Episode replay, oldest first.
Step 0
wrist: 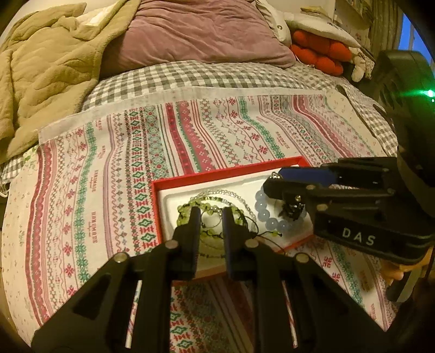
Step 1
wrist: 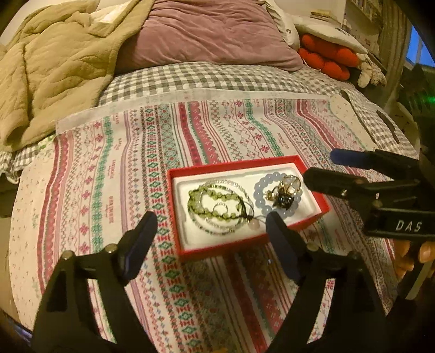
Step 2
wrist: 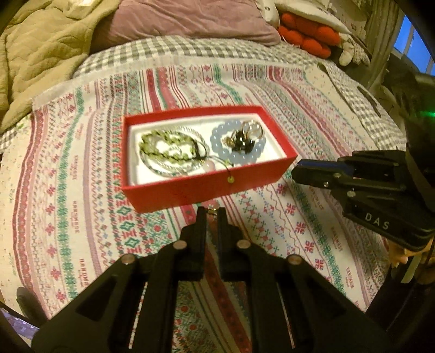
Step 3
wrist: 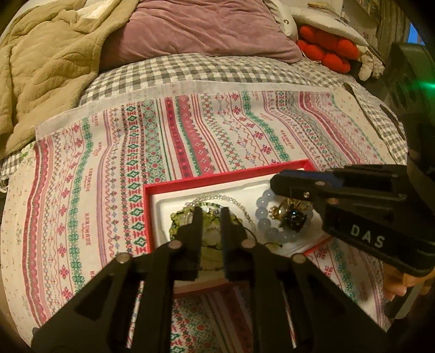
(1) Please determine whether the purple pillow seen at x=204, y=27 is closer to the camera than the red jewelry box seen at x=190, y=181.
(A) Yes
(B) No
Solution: B
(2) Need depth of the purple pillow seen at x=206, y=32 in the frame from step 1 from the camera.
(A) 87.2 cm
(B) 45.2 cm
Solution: B
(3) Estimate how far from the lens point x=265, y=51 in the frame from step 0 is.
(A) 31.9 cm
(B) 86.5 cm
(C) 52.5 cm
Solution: C
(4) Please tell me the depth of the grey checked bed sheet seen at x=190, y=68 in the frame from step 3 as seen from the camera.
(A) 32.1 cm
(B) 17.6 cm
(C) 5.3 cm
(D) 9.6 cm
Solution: A
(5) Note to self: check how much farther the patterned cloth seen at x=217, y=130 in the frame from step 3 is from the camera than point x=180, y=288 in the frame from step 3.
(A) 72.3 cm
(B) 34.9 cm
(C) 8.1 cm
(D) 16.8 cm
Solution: D
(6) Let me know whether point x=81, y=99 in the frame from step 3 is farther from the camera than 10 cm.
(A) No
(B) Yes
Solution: B
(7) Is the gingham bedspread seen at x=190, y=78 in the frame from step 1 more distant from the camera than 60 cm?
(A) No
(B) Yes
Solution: A
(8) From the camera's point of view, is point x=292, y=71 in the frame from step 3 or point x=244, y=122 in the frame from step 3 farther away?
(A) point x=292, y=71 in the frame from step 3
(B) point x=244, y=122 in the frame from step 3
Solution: A
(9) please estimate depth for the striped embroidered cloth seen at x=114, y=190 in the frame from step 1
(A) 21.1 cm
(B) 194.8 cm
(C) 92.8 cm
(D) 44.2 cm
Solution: A
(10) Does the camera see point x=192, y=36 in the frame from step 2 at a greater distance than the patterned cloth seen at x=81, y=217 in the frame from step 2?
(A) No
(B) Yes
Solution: B
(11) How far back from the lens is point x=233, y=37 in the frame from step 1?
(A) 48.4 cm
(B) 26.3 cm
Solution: A
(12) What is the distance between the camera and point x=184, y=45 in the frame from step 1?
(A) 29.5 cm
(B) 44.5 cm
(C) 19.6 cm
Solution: B
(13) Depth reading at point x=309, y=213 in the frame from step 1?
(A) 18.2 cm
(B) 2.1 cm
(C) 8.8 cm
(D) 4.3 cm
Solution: A
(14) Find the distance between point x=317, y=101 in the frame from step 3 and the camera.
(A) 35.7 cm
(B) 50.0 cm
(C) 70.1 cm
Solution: A
